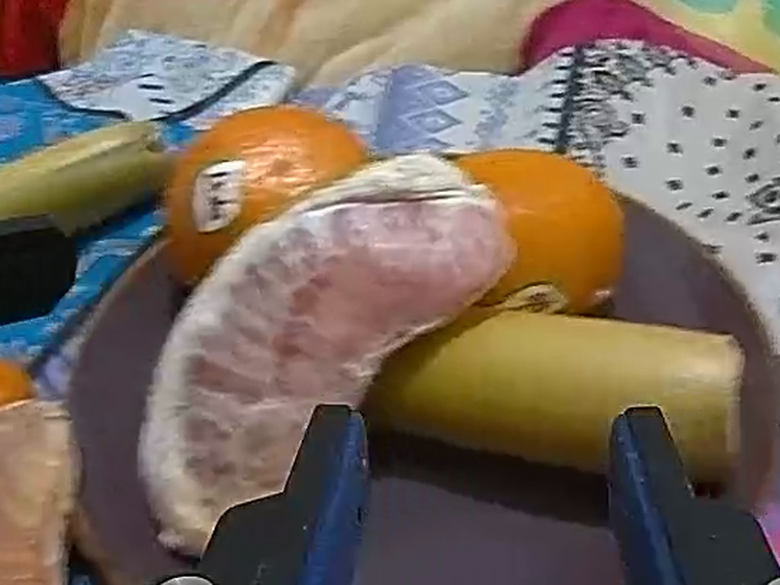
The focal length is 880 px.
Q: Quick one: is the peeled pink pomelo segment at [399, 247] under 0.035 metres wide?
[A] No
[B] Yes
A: [A]
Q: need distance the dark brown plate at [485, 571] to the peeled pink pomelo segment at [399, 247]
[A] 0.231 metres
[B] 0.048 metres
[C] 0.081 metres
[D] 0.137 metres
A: [C]
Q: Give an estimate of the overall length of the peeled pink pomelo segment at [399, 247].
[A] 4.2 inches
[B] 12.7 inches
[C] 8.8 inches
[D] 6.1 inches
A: [A]
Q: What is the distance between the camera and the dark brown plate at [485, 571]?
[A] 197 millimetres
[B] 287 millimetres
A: [A]
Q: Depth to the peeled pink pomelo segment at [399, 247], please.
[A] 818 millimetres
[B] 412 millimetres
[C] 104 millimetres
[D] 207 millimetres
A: [D]
